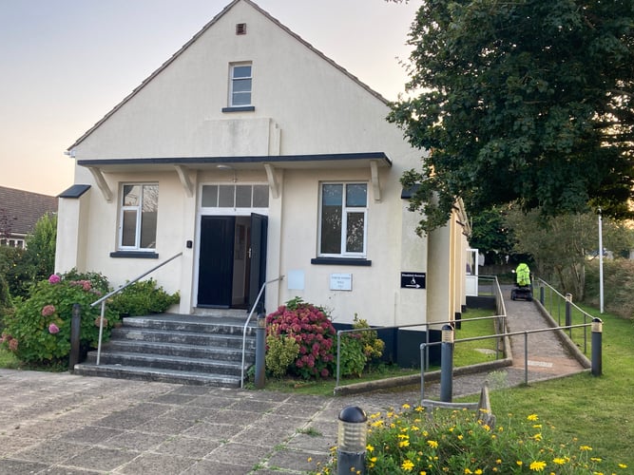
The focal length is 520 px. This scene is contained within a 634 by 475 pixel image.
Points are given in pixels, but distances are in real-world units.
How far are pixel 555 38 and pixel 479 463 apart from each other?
519 centimetres

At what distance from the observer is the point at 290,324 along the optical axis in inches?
363

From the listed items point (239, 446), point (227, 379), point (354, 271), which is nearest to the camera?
point (239, 446)

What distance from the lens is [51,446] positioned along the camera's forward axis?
563 centimetres

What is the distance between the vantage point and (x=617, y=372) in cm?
996

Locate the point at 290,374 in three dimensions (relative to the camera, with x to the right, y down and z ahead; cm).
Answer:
(-47, 240, 907)

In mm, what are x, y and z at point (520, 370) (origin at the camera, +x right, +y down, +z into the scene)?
(3982, 2599, 10306)

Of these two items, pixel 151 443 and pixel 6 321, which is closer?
pixel 151 443

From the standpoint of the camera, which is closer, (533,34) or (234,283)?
(533,34)

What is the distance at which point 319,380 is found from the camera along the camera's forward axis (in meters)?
8.92

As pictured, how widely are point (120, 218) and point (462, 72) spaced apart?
343 inches

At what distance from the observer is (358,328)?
1017cm

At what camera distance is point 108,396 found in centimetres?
783

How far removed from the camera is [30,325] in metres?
9.59

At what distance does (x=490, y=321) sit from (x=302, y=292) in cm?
1032

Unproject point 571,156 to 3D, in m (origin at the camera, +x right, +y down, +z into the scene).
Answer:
(3.38, -1.08, 7.01)

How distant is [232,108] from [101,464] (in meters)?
8.23

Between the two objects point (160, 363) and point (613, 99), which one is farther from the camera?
point (160, 363)

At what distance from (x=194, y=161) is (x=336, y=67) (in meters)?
3.62

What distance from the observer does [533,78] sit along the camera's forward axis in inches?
245

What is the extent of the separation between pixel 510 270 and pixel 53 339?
42544 mm

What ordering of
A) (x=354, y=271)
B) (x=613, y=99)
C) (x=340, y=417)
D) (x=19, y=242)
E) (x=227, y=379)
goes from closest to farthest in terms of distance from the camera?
(x=340, y=417), (x=613, y=99), (x=227, y=379), (x=354, y=271), (x=19, y=242)

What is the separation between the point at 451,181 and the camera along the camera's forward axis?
7224mm
